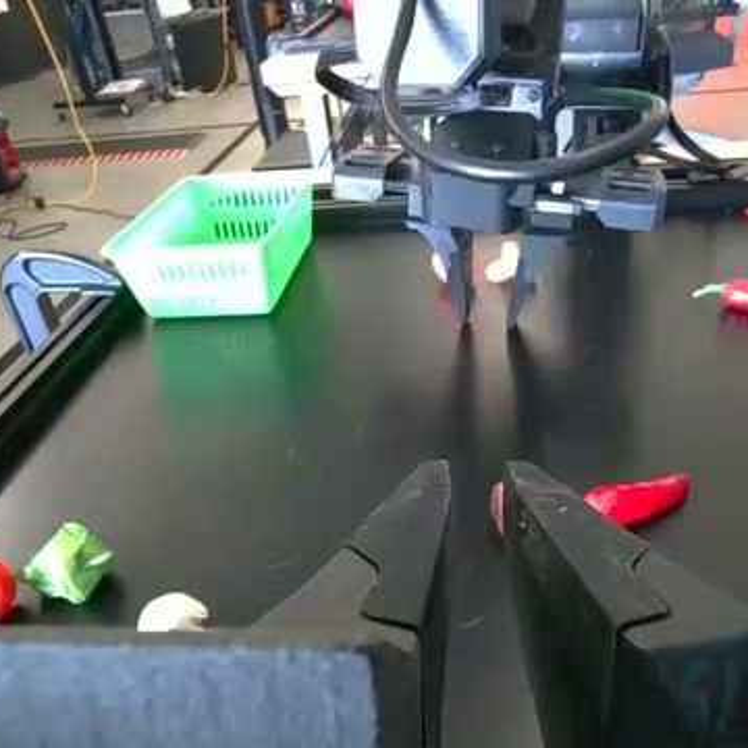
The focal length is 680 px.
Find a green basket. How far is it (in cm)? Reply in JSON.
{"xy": [206, 252], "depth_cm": 43.1}
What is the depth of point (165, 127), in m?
4.454
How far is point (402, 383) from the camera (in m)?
0.377
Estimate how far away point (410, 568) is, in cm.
6.9
